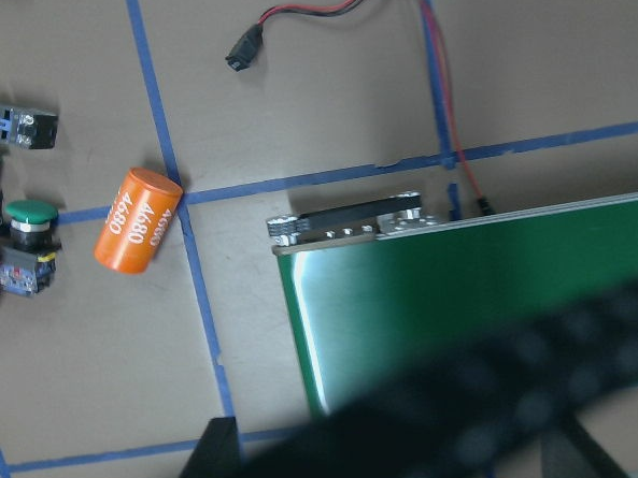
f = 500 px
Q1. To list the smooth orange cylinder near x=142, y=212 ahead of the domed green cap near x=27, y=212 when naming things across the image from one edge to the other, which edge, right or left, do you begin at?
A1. right

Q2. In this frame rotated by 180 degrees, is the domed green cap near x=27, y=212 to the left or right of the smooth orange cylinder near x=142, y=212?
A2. right

